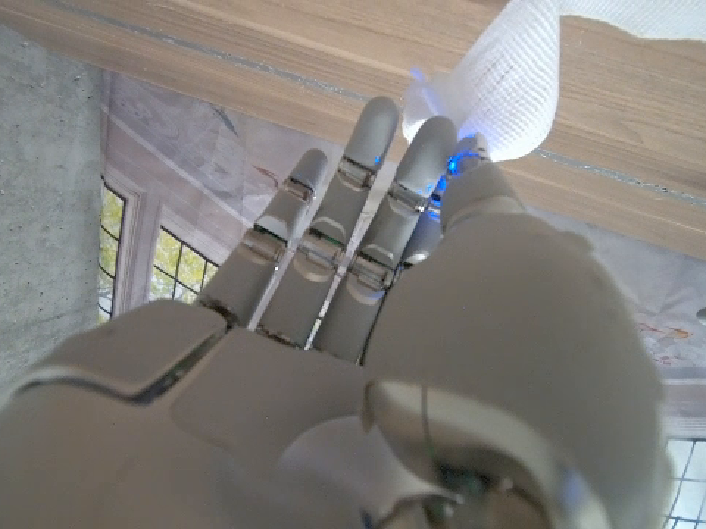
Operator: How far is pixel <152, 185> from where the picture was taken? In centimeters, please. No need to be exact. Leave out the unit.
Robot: 62
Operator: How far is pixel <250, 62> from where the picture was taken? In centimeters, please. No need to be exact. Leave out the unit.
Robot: 34
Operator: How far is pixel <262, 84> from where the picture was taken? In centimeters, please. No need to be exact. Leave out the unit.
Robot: 39
